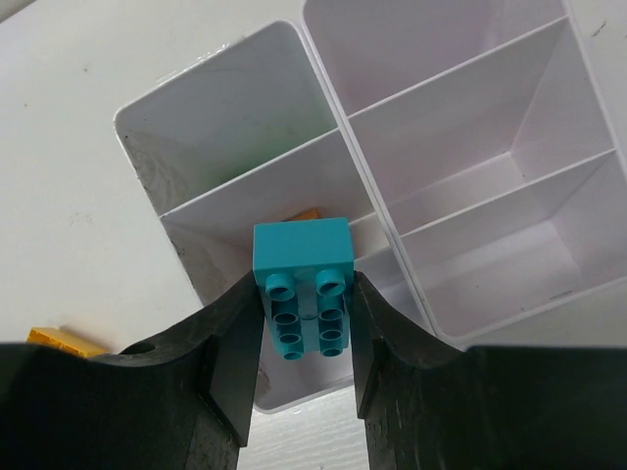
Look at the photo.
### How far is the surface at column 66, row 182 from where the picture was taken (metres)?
It's 0.362 metres away.

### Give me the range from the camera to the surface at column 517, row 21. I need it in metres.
0.178 metres or so.

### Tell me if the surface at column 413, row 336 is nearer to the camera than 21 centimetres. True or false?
True.

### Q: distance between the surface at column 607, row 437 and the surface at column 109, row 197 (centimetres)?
approx 38.0 centimetres

